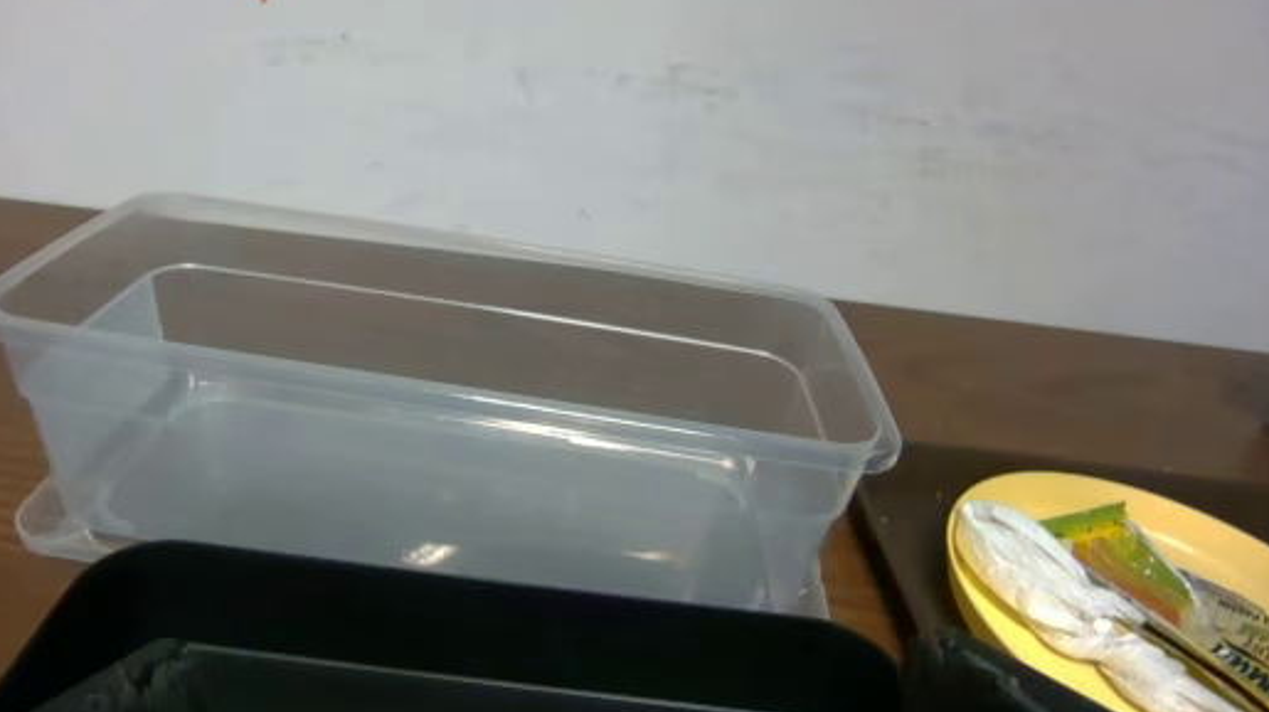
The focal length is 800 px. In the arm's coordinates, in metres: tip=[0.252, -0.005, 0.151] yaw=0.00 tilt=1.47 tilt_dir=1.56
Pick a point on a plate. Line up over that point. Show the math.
Plate: at (1208, 548)
Where the gripper would land: below the image
Offset right in the image ≈ 0.338 m
Offset up in the image ≈ 0.220 m
Image right, in the arm's axes = (cos(yaw), sin(yaw)) = (cos(0.00), sin(0.00)) = (1.000, 0.000)
Image up, in the arm's axes = (-sin(yaw), cos(yaw)) = (0.000, 1.000)
Move = offset right × image right + offset up × image up = 0.338 × (1.000, 0.000) + 0.220 × (0.000, 1.000) = (0.338, 0.220) m
Target = tip + move = (0.252, -0.005) + (0.338, 0.220) = (0.590, 0.215) m
Length of the move = √(0.338² + 0.220²) = 0.403 m
Lined up to begin with (within 0.02 m)? 0.403 ≥ 0.02, so no
